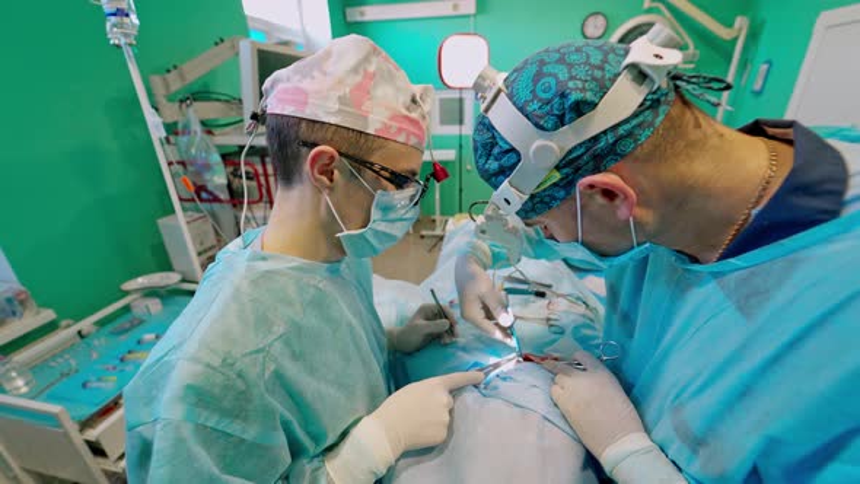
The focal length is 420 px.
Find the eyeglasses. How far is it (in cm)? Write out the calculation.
Position in the image: (384, 172)
Edge pixels: (299, 142), (426, 190)
Apparent size = √((426 - 299)² + (190 - 142)²) = 136 px
Actual size ≈ 15.1 cm
Distance from the camera = focal length · actual size / apparent size = 420 · 15.1 / 136 = 46.6 cm
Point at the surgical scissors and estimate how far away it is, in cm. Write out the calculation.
Position in the image: (576, 362)
Edge pixels: (524, 360), (620, 352)
Apparent size = √((620 - 524)² + (360 - 352)²) = 96 px
Actual size ≈ 13.1 cm
Distance from the camera = focal length · actual size / apparent size = 420 · 13.1 / 96 = 57.3 cm
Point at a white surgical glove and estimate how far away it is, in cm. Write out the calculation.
Position in the image: (480, 296)
Edge pixels: (462, 254), (509, 343)
Apparent size = √((509 - 462)² + (343 - 254)²) = 101 px
Actual size ≈ 16.4 cm
Distance from the camera = focal length · actual size / apparent size = 420 · 16.4 / 101 = 68.2 cm
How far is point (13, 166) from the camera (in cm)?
72.5
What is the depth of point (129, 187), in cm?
94.1
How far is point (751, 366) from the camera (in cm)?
35.6
